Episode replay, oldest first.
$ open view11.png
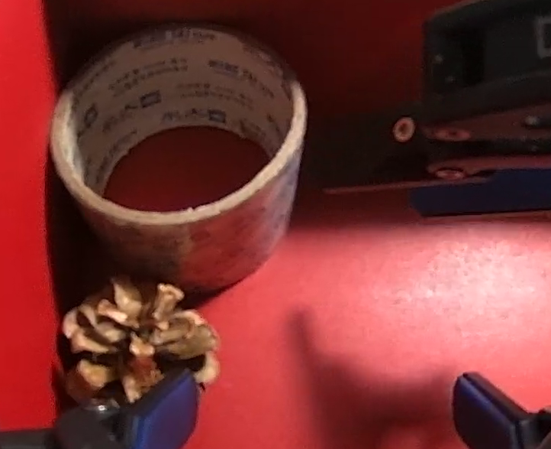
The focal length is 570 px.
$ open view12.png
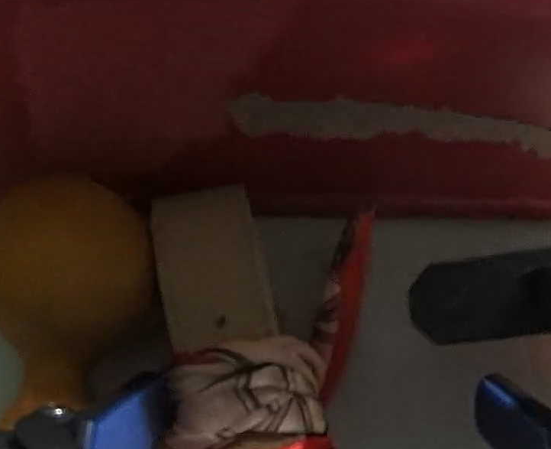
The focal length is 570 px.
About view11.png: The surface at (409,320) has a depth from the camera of 213 millimeters.
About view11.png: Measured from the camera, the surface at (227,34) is 194 millimeters away.
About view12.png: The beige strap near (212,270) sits 164 millimeters from the camera.
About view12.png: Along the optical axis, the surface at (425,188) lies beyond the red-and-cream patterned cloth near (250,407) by 64 millimeters.
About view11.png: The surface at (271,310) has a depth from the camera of 212 millimeters.
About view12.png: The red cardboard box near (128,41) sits 135 millimeters from the camera.
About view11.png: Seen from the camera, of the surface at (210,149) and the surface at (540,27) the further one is the surface at (210,149).
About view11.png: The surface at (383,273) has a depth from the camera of 220 millimeters.
